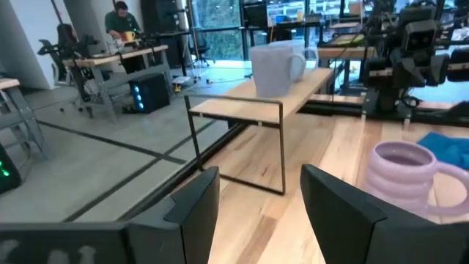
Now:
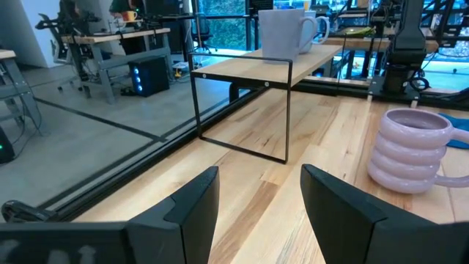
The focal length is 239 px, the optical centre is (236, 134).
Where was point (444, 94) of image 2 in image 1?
[436, 111]
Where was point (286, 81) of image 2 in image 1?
[278, 122]
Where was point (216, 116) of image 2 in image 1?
[215, 146]
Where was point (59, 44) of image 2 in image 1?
[59, 67]
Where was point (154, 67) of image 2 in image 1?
[154, 85]
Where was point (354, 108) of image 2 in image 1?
[349, 129]
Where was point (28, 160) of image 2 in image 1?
[35, 185]
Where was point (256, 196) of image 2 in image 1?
[256, 233]
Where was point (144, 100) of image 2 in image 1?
[146, 117]
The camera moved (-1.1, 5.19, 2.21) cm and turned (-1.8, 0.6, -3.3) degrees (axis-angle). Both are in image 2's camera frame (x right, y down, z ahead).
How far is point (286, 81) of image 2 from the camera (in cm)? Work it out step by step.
Match in image 1: (278, 122)
Lens distortion: small
With the camera's turn undone = (278, 122) rotated by (1.8, -0.6, 3.3) degrees = (276, 117)
Disparity in y = 117 - 81 = 36 px
Pixels from centre = 117 - 134 = -17 px
Depth = (focal length * move down - pixels from centre * move ahead) / disparity = (239 * 5.19 - (-17) * 2.21) / 36 = (1240.41 - (-37.57)) / 36 = 1277.98 / 36 = 35.5 cm
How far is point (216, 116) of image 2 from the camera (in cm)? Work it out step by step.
Match in image 1: (215, 146)
Lens distortion: small
With the camera's turn undone = (215, 146) rotated by (1.8, -0.6, 3.3) degrees = (212, 137)
Disparity in y = 137 - 116 = 21 px
Pixels from centre = 137 - 134 = 3 px
Depth = (focal length * move down - pixels from centre * move ahead) / disparity = (239 * 5.19 - 3 * 2.21) / 21 = (1240.41 - 6.63) / 21 = 1233.78 / 21 = 58.8 cm
